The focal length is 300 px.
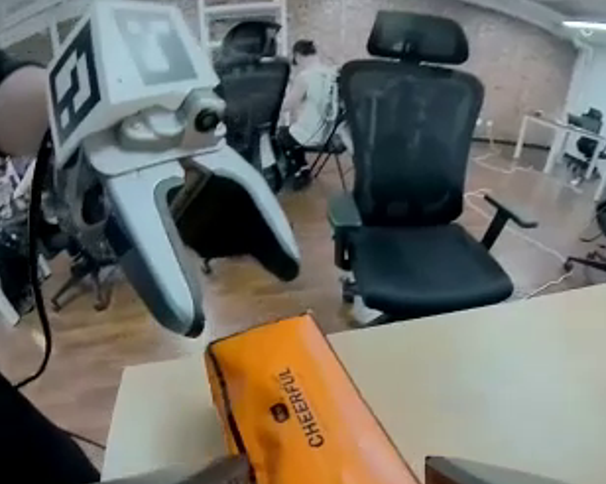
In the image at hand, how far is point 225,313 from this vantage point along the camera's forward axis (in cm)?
144.5

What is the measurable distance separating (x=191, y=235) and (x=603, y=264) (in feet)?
7.891

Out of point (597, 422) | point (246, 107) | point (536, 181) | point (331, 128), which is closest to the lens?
point (597, 422)

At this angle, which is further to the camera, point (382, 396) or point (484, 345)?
point (484, 345)

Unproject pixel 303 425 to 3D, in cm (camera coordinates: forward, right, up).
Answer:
(13.5, -0.1, -9.5)

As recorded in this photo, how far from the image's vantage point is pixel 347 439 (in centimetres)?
12.7

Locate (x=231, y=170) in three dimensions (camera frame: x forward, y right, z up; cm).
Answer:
(21.8, -5.2, 5.2)

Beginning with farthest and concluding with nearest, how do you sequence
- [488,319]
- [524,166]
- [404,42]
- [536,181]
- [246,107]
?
[524,166]
[536,181]
[246,107]
[404,42]
[488,319]

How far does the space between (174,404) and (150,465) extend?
5.8 centimetres

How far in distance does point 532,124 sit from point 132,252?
5610 millimetres

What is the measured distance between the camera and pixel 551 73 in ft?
11.791

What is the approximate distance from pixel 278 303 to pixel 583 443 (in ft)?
4.552

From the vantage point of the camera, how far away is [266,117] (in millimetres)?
1471

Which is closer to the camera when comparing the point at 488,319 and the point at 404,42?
the point at 488,319

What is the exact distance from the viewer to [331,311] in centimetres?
140.3

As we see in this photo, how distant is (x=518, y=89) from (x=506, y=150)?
999mm

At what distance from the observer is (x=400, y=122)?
0.980 m

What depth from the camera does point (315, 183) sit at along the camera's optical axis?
2.789 m

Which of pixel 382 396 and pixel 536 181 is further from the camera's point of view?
pixel 536 181

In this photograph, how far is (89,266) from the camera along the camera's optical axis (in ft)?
5.765

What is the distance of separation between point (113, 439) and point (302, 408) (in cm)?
19.5

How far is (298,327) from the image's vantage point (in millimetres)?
189

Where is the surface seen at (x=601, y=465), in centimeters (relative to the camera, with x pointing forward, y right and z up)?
(12.6, 24.8, -17.3)
